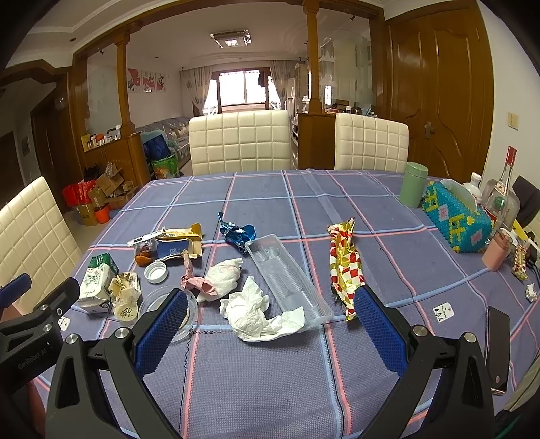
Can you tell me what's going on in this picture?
A robot's black grippers reach toward a large table scattered with crumpled tissues, wrappers, packaging and a clear plastic tray, in a room with cream chairs and wooden trim.

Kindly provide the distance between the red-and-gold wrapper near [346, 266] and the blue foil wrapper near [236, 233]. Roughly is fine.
177 millimeters

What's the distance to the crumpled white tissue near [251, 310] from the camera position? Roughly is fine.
200 millimeters

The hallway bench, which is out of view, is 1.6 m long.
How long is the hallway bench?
1.6 m

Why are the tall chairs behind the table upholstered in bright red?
They aren't red; the chairs are cream-coloured.

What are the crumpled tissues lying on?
They're on a large table with a blue-grey striped covering.

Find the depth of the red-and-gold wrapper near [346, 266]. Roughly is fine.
279 millimeters

